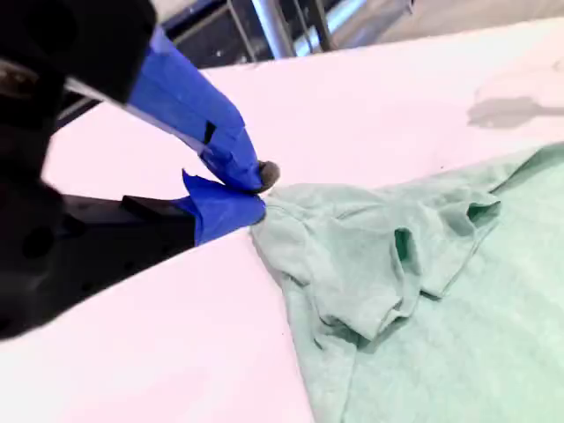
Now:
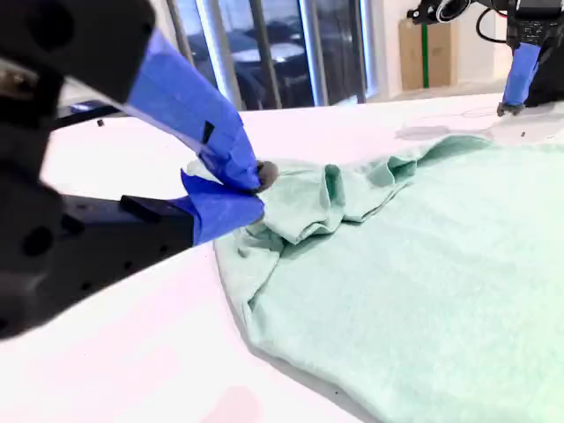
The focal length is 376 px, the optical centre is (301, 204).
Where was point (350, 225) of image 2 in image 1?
[428, 299]
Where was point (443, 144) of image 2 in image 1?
[534, 158]
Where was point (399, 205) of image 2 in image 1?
[483, 267]
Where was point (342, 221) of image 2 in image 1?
[419, 296]
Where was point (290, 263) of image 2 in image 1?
[368, 359]
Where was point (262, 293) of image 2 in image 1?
[345, 412]
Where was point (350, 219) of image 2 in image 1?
[428, 292]
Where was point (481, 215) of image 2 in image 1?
out of view
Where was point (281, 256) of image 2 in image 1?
[358, 350]
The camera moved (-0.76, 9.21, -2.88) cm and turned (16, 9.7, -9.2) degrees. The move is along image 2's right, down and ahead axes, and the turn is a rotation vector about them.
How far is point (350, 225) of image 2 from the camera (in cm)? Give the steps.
Same point in image 1: (428, 299)
Lens distortion: too large to triangulate
Estimated depth ≈ 19.2 cm
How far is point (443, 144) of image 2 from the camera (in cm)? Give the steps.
Same point in image 1: (534, 158)
Lens distortion: too large to triangulate
Estimated depth ≈ 25.2 cm
